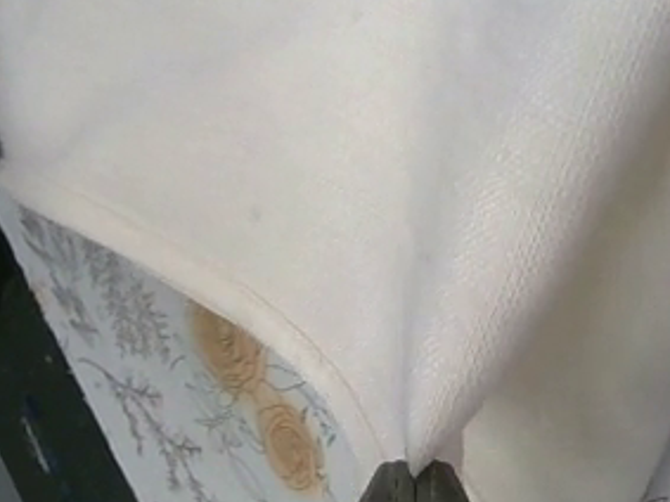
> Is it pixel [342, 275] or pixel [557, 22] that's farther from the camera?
pixel [342, 275]
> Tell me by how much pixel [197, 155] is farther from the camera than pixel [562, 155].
3.6 in
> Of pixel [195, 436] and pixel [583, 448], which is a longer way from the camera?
pixel [195, 436]
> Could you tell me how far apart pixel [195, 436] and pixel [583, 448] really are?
6.8 in
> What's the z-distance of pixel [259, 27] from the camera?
8.9 in
